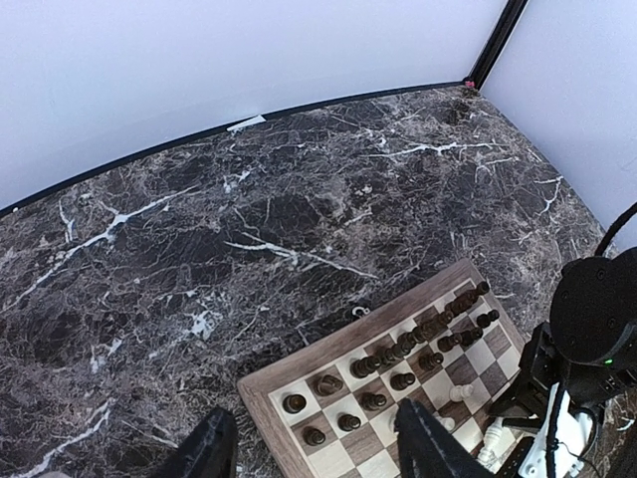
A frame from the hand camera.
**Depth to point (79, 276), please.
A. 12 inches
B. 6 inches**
A

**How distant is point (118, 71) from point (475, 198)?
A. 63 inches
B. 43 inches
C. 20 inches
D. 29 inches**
C

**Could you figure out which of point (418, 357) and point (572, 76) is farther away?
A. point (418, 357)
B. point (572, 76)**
B

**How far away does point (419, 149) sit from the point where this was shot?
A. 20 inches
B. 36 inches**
A

